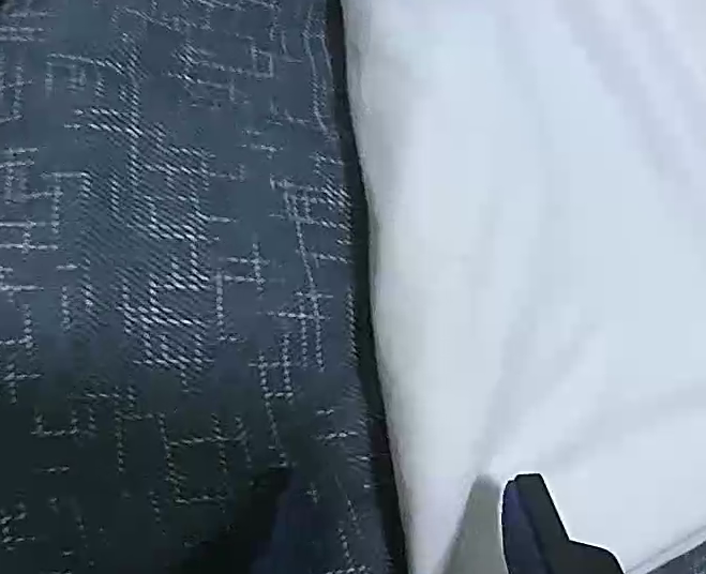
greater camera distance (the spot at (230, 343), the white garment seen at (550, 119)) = white garment seen at (550, 119)
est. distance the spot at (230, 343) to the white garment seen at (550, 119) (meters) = 0.114
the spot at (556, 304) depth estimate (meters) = 0.163
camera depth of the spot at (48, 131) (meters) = 0.123
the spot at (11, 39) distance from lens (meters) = 0.125
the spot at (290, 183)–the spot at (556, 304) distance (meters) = 0.073
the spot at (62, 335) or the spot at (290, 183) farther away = spot at (290, 183)
